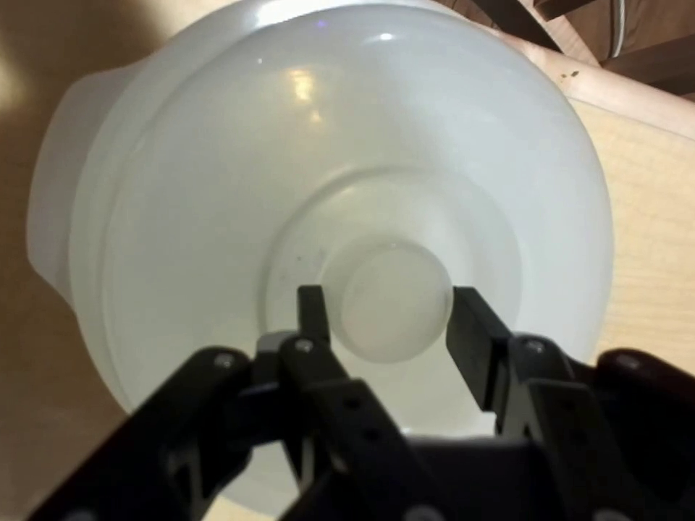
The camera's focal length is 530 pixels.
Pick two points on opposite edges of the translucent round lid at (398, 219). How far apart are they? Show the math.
True size ≈ 17.5 cm
Edges: (115, 193), (611, 239)
Apparent size = √((611 − 115)² + (239 − 193)²) = 498 px
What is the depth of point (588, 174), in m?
0.18
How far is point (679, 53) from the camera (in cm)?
45.8
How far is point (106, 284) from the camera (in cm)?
17.2
